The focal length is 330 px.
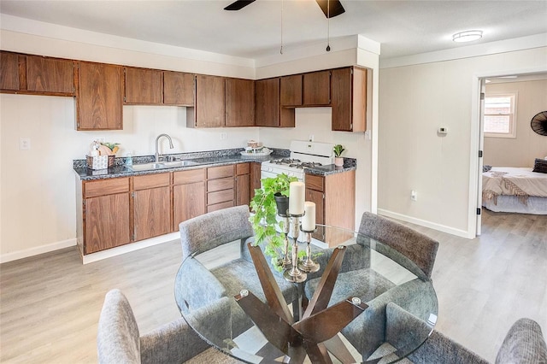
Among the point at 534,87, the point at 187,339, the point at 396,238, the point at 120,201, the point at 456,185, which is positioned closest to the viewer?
the point at 187,339

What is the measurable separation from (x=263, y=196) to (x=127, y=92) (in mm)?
2983

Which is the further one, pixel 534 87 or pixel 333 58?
pixel 534 87

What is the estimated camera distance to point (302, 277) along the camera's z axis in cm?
177

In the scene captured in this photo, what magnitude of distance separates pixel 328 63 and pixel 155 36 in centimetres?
209

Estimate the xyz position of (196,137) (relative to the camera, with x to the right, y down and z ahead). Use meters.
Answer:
(-1.14, -0.65, 4.91)

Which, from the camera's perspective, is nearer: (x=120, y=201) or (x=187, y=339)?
(x=187, y=339)

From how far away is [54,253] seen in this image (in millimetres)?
3789

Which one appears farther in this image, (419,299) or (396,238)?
(396,238)

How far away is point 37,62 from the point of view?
333cm

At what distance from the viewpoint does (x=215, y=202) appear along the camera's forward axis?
179 inches

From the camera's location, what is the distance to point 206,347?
1.50m

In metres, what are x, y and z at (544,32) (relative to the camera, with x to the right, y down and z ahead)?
(2.95, -1.62, 3.64)

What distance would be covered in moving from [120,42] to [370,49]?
2968 mm

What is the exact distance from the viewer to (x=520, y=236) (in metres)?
4.42

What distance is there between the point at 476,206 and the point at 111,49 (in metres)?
4.94

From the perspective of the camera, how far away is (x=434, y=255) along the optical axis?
6.36ft

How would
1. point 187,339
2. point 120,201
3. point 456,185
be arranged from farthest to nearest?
point 456,185
point 120,201
point 187,339

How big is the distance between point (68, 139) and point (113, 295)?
10.4 feet

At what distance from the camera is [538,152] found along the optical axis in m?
7.00

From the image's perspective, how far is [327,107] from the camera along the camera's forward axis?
173 inches

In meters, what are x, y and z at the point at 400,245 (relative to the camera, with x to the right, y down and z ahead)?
(0.81, 0.41, 2.14)

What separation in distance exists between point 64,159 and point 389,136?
446 cm
